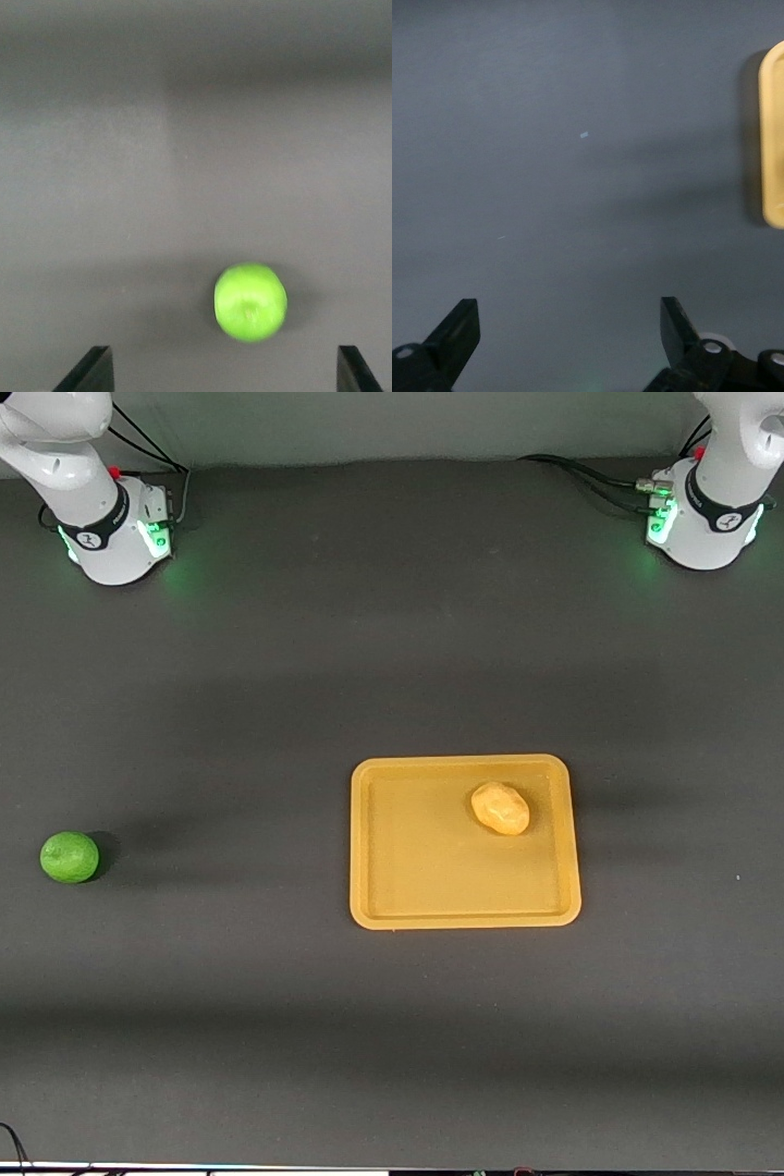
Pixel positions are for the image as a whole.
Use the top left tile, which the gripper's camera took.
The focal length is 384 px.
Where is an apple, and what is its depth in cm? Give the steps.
Location: (250, 300)
Opposite edges: (251, 262), (251, 342)
Span in the image = 342 - 262 = 80 px
True span ≈ 7.8 cm
Distance = focal length × true span / span in the image = 384 × 7.8 / 80 = 37.4 cm
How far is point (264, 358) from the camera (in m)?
0.444
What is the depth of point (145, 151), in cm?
42.2
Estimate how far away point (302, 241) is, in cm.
42.1
